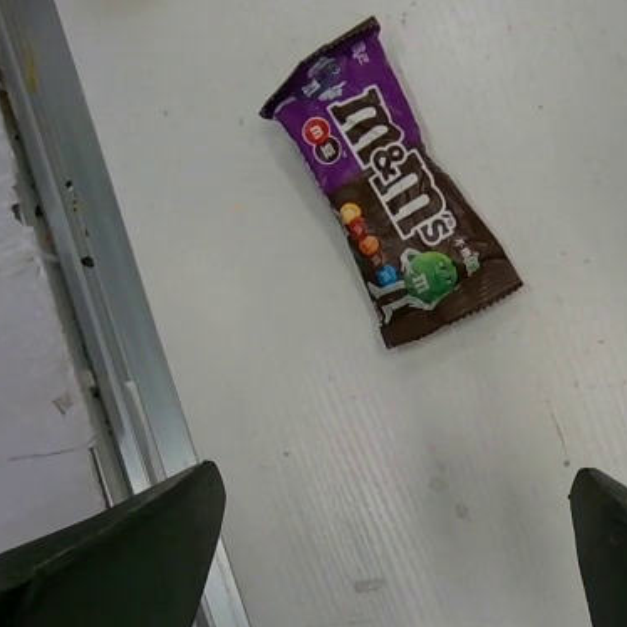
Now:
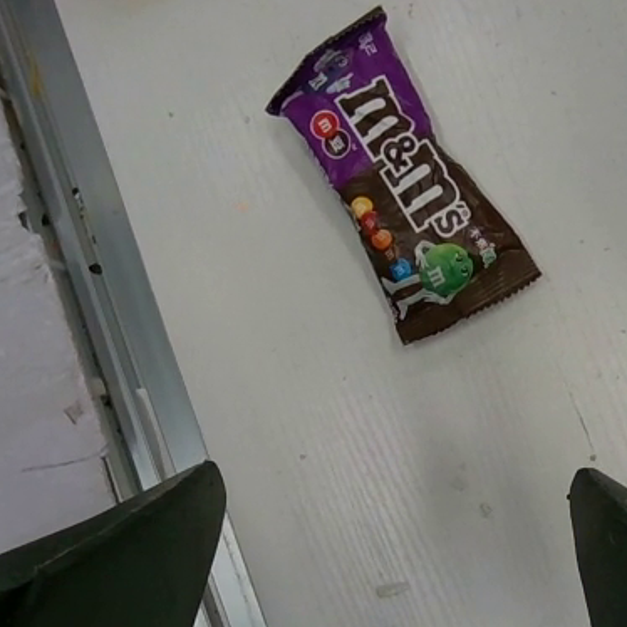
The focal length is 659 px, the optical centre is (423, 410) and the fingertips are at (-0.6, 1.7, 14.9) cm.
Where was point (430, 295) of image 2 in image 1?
[414, 301]
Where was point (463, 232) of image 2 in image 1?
[448, 241]
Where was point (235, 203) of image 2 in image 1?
[227, 204]
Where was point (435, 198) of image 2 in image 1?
[421, 207]
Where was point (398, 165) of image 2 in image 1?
[387, 173]
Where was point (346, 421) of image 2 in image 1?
[329, 421]
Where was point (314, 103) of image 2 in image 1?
[306, 109]
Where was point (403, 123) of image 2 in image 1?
[392, 132]
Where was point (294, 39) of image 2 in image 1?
[289, 43]
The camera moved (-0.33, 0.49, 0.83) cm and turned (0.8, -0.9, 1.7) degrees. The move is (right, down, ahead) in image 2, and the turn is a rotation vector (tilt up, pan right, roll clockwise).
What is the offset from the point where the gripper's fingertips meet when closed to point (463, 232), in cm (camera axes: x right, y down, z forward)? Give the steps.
Match in image 1: (448, 241)
Lens distortion: small
Without the rotation = (448, 241) rotated by (-0.8, 0.9, -1.7) degrees = (453, 250)
Shift in y = 250 - 232 = 18 px
Pixels from centre = 250 - 410 = -160 px
Depth = (focal length * move down - pixels from centre * move ahead) / shift = (659 * 0.49 - (-160) * 0.83) / 18 = (322.91 - (-132.8)) / 18 = 455.71 / 18 = 25.3 cm
Right of the camera = (x - centre x) * depth / focal length = (463 - 423) * 25.3 / 659 = 1.5 cm
Down from the camera = (y - centre y) * depth / focal length = (232 - 410) * 25.3 / 659 = -6.8 cm
From the fingertips = (right, down, depth) - fingertips = (1.5, -6.8, 25.3) - (-0.6, 1.7, 14.9) = (2.1, -8.5, 10.4) cm
Would closing now pinch that exact spot? no
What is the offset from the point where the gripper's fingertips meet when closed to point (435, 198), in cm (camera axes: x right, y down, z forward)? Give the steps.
Match in image 1: (421, 207)
Lens distortion: small
Without the rotation = (421, 207) rotated by (-0.8, 0.9, -1.7) degrees = (425, 217)
Shift in y = 217 - 198 = 19 px
Pixels from centre = 217 - 410 = -193 px
Depth = (focal length * move down - pixels from centre * move ahead) / shift = (659 * 0.49 - (-193) * 0.83) / 19 = (322.91 - (-160.19)) / 19 = 483.1 / 19 = 25.4 cm
Right of the camera = (x - centre x) * depth / focal length = (435 - 423) * 25.4 / 659 = 0.5 cm
Down from the camera = (y - centre y) * depth / focal length = (198 - 410) * 25.4 / 659 = -8.2 cm
From the fingertips = (right, down, depth) - fingertips = (0.5, -8.2, 25.4) - (-0.6, 1.7, 14.9) = (1.1, -9.9, 10.5) cm
Would closing now pinch that exact spot? no
